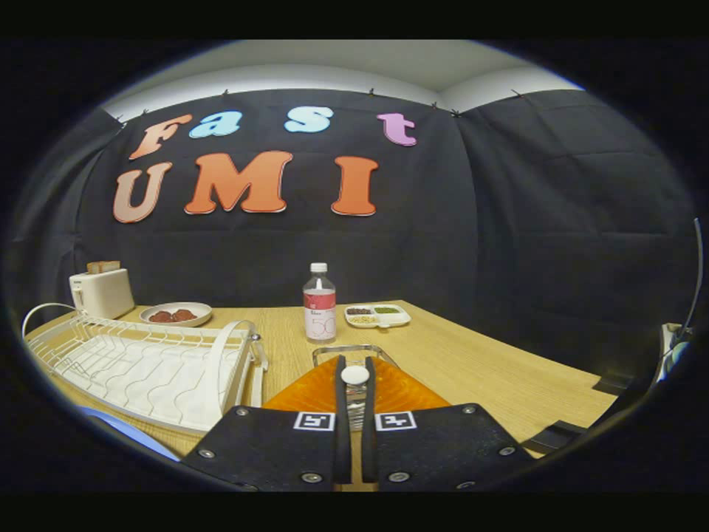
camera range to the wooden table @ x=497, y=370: 12.4 inches.
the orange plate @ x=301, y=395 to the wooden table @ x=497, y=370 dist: 14.5 inches.
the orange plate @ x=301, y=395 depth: 3.6 inches.
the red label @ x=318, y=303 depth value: 16.9 inches.
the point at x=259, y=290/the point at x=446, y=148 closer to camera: The point at x=259, y=290.
